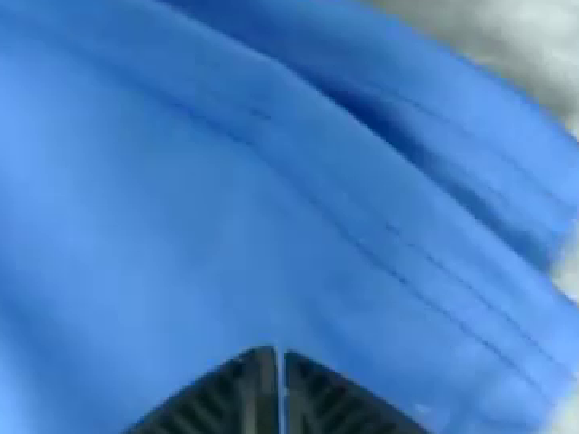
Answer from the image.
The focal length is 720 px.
From the lens, the blue shirt at (x=53, y=181) is about 0.146m away.
The depth of the surface at (x=439, y=216) is 0.141m.
From the lens, the surface at (x=539, y=0) is about 0.145m away.
